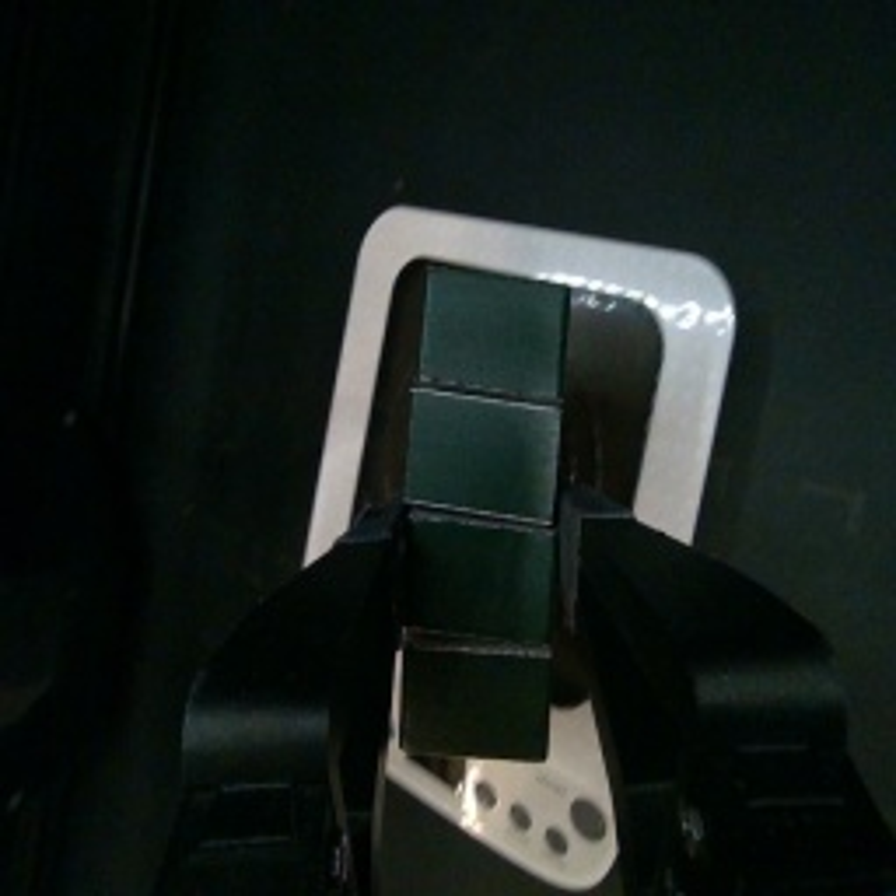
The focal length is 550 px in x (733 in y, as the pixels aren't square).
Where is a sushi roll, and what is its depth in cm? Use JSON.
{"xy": [488, 491], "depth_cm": 13.0}
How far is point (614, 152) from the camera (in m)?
0.23
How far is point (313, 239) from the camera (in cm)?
30.0
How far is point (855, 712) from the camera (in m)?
0.18
